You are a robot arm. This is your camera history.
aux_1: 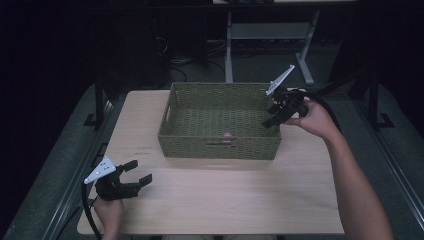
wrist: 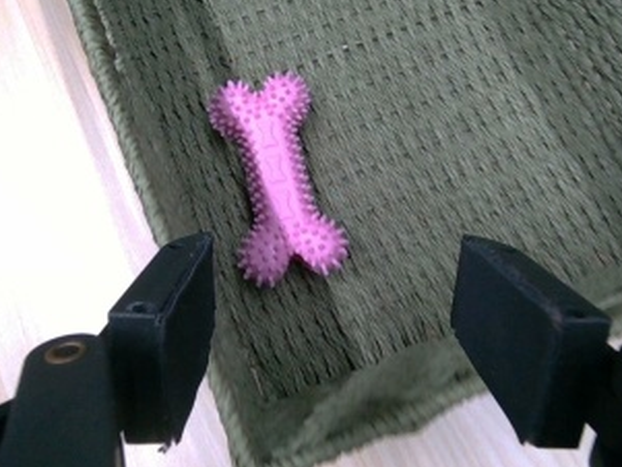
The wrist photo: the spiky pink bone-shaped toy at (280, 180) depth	24 centimeters
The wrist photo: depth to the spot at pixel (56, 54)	28 centimeters
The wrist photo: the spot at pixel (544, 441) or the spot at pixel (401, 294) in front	the spot at pixel (544, 441)
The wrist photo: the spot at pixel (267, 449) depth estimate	14 centimeters
